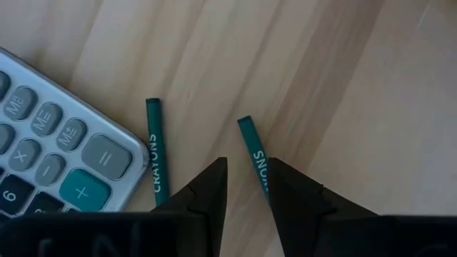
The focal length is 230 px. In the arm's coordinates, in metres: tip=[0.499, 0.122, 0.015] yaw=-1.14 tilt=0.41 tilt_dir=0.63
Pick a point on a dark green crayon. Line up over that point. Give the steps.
Dark green crayon: at (255, 157)
Where the gripper would land: (251, 167)
Offset right in the image ≈ 0.002 m
Offset up in the image ≈ 0.006 m
Image right, in the arm's axes = (cos(yaw), sin(yaw)) = (cos(-1.14), sin(-1.14)) = (0.418, -0.909)
Image up, in the arm's axes = (-sin(yaw), cos(yaw)) = (0.909, 0.418)
Move = offset right × image right + offset up × image up = 0.002 × (0.418, -0.909) + 0.006 × (0.909, 0.418) = (0.006, 0.001) m
New position = tip + move = (0.499, 0.122) + (0.006, 0.001) = (0.505, 0.123) m
Distance to move = √(0.006² + 0.001²) = 0.006 m
Lined up before the move (within 0.02 m)? 0.006 < 0.02, so yes
